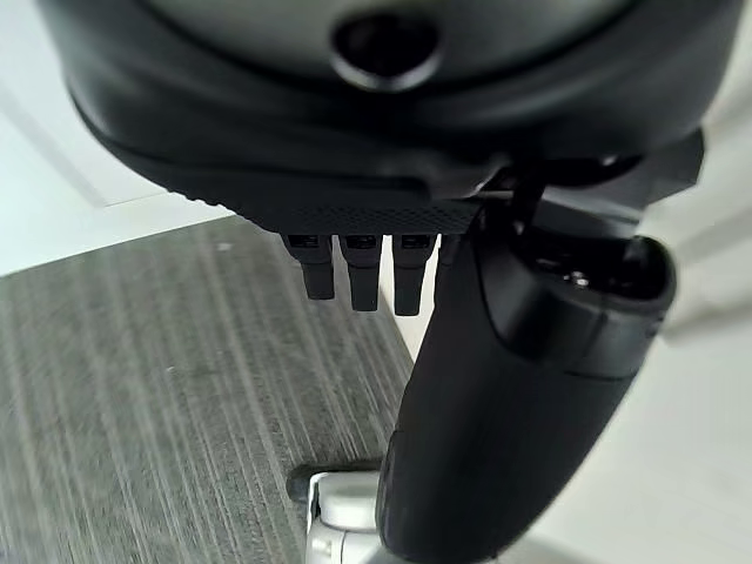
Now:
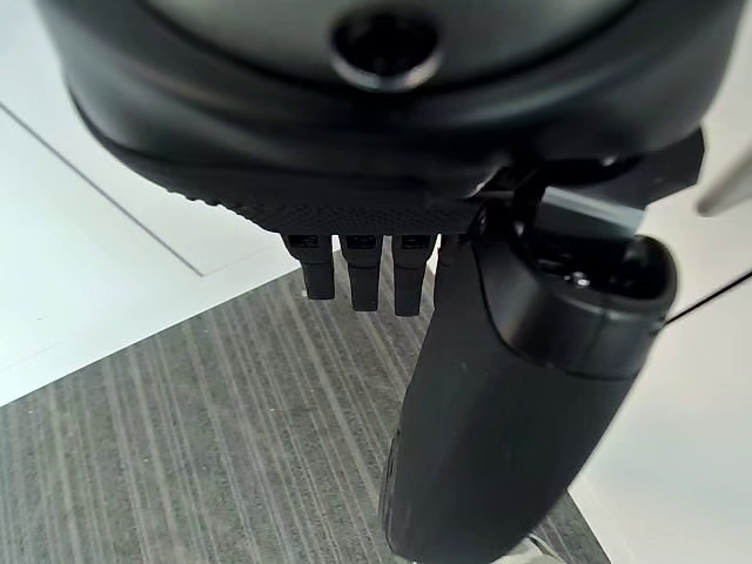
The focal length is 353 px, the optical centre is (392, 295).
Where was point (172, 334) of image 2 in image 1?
[55, 269]
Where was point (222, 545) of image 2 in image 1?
[96, 511]
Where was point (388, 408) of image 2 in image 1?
[299, 377]
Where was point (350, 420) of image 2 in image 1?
[258, 386]
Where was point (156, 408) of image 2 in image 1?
[25, 355]
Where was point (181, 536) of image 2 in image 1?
[47, 499]
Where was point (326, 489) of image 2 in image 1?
[222, 455]
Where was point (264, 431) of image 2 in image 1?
[158, 392]
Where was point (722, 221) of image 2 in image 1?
hidden
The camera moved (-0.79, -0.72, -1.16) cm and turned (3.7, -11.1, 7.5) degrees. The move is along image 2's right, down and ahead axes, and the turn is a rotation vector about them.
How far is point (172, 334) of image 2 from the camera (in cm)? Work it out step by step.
In image 1: (55, 269)
Lens distortion: small
Without the rotation = (55, 269) rotated by (-3.7, 11.1, -7.5) degrees = (167, 328)
Shift in y = 328 − 334 = -6 px, too small to triangulate
Estimated depth ≈ 64.9 cm
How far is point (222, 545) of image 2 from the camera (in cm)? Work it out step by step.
In image 1: (96, 511)
Lens distortion: small
Without the rotation = (96, 511) rotated by (-3.7, 11.1, -7.5) degrees = (216, 545)
Shift in x = 216 − 222 = -6 px, too small to triangulate
Estimated depth ≈ 52.7 cm
